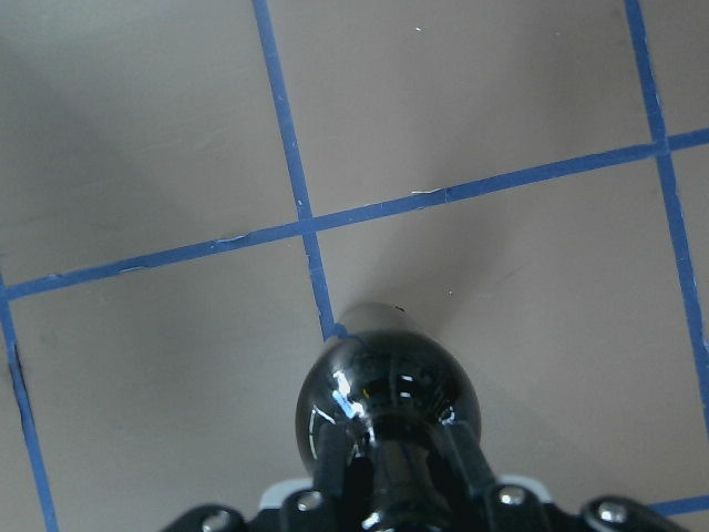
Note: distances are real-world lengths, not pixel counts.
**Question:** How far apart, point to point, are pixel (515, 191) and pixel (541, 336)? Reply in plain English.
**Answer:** Around 10.0 centimeters.

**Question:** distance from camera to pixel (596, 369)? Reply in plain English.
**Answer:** It's about 34.4 centimeters away.

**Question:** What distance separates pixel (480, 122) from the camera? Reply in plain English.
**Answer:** About 34.5 centimeters from the camera.

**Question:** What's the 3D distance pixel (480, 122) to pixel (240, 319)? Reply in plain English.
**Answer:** The distance is about 21.6 centimeters.

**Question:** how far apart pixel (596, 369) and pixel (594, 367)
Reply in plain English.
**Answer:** Best guess: 0.2 centimeters.

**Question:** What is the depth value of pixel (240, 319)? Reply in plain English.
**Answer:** It's roughly 36.7 centimeters from the lens.

